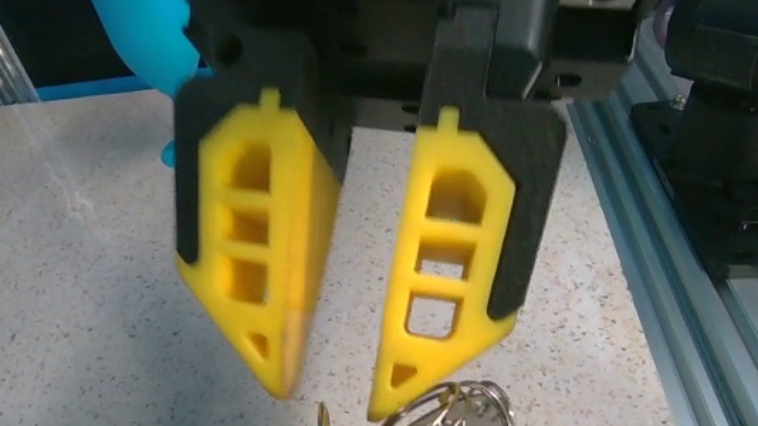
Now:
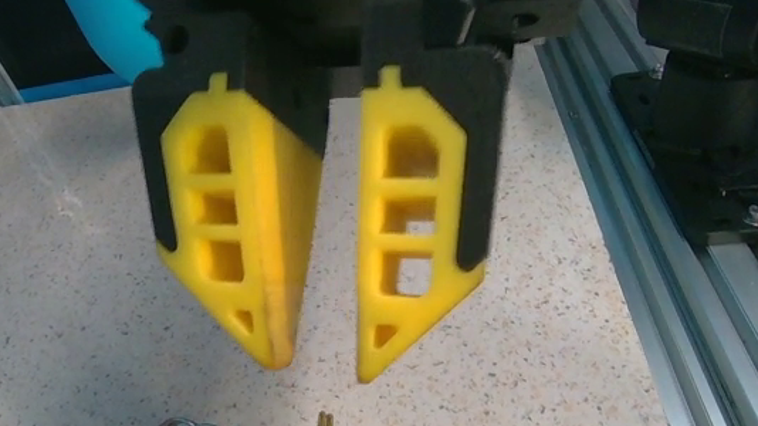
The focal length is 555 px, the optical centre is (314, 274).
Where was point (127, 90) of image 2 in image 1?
[147, 93]
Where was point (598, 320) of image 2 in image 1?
[615, 348]
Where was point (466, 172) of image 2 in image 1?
moved
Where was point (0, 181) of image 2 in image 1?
[13, 177]
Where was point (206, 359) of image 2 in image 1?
[214, 367]
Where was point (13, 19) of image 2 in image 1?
[35, 18]
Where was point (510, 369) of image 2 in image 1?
[524, 393]
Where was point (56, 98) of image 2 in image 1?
[72, 98]
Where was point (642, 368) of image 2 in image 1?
[659, 399]
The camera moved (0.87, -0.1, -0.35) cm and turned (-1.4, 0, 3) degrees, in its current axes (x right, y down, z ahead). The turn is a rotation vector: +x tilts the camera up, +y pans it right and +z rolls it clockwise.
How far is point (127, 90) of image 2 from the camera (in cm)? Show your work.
Same point in image 1: (147, 93)
Lens distortion: small
Corrected for the turn = (147, 93) rotated by (1.4, 0, -3) degrees = (136, 87)
Disparity in x = 136 - 127 = 9 px, too small to triangulate
Depth ≈ 67.9 cm
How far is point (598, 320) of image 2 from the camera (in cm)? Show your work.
Same point in image 1: (615, 348)
Lens distortion: small
Corrected for the turn = (615, 348) rotated by (1.4, 0, -3) degrees = (617, 318)
Disparity in x = 617 - 598 = 19 px
Pixels from centre = 617 - 314 = 303 px
Depth = (focal length × move right - pixels from centre × move ahead) / disparity = (555 × 0.87 - 303 × (-0.35)) / 19 = (482.85 - (-106.05)) / 19 = 588.9 / 19 = 31.0 cm
